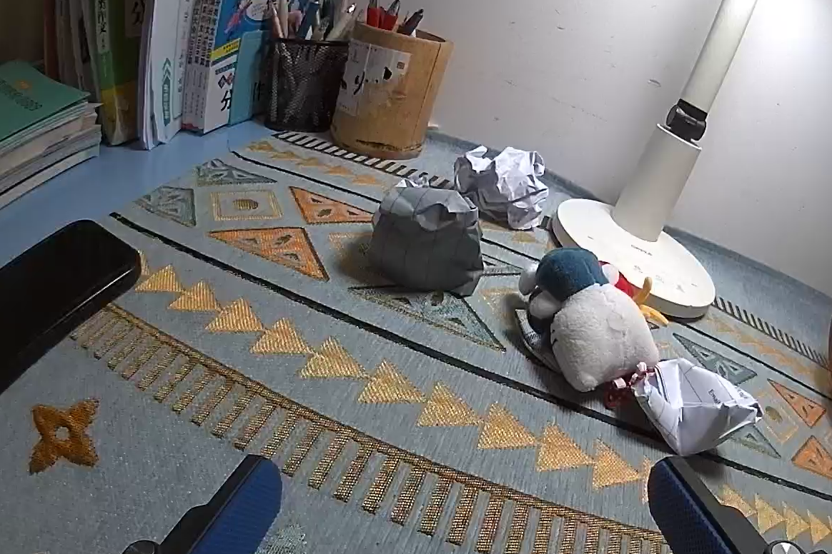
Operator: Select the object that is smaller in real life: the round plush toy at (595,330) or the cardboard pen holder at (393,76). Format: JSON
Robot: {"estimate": "round plush toy"}
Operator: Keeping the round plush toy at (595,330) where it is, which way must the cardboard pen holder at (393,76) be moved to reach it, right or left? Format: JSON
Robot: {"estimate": "right"}
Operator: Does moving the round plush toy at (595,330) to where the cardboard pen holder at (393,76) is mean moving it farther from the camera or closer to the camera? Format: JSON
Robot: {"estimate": "farther"}
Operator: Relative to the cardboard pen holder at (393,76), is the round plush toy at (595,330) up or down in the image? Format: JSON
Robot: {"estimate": "down"}
